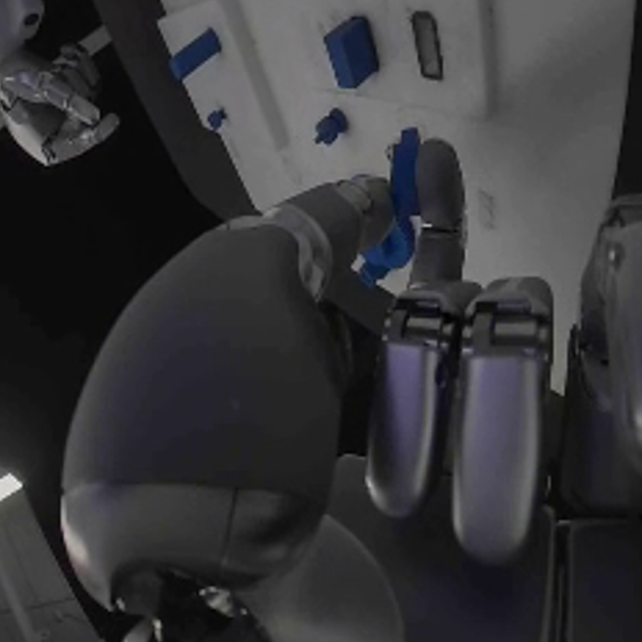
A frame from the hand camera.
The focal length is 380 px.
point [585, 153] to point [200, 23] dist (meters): 0.264
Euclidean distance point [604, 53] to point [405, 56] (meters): 0.081
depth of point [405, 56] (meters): 0.138
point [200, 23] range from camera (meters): 0.238
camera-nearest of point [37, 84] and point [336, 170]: point [336, 170]
